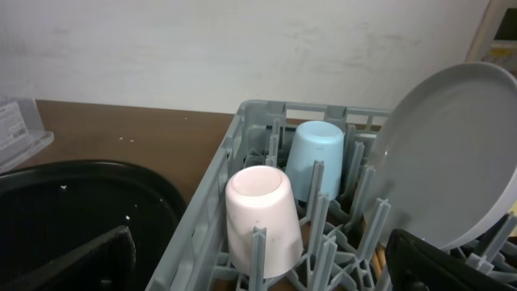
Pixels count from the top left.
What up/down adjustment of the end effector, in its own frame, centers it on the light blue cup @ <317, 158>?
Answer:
72 mm down
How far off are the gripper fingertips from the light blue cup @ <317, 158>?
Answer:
Approx. 229 mm
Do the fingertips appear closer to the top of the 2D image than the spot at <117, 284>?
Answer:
Yes
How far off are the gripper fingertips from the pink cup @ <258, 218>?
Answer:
Approx. 121 mm
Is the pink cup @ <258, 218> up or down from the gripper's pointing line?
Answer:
Down
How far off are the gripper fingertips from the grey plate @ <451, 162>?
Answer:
Approx. 233 mm
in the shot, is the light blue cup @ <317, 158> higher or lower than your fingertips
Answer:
Higher
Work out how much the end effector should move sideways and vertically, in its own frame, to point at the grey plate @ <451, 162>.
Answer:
180 mm right and 43 mm down
